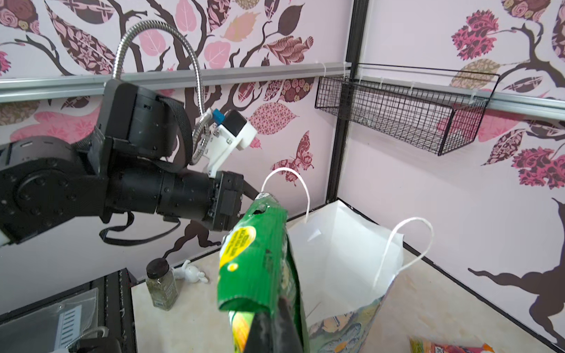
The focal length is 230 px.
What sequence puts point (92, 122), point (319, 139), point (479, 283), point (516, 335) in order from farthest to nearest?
point (319, 139)
point (479, 283)
point (516, 335)
point (92, 122)

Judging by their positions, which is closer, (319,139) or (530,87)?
(530,87)

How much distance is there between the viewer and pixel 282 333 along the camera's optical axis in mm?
73

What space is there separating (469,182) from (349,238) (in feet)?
1.314

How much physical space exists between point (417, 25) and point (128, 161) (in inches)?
27.76

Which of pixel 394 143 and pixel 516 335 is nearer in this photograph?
pixel 516 335

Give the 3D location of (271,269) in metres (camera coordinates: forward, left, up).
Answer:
(0.089, 0.005, -0.033)

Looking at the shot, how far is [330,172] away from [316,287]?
50.4 centimetres

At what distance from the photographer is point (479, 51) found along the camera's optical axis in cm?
52.2

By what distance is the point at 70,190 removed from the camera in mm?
188

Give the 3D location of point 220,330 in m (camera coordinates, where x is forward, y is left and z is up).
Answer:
(0.479, 0.130, -0.300)

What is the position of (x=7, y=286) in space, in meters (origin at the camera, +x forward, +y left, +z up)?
(0.465, 0.582, -0.219)

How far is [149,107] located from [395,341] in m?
0.582

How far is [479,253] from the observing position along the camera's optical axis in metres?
0.608

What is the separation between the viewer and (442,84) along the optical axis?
588 millimetres

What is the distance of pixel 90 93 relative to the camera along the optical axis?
1.335 feet

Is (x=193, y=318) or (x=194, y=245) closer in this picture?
(x=193, y=318)

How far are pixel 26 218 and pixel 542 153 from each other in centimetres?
78.7

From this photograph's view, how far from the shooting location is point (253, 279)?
0.082 metres

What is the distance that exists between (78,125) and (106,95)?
32.3 cm

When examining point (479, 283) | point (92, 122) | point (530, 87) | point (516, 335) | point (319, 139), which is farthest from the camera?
point (319, 139)

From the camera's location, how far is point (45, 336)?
44.4 centimetres

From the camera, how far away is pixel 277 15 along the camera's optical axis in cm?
57.8
